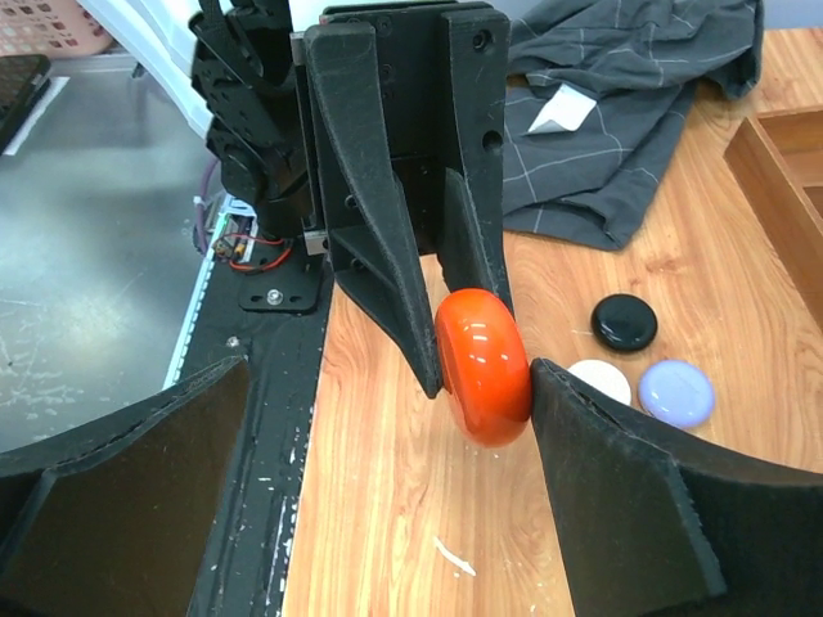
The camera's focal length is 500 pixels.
the white puck less than 60 cm from the end effector fingertips
Answer: Yes.
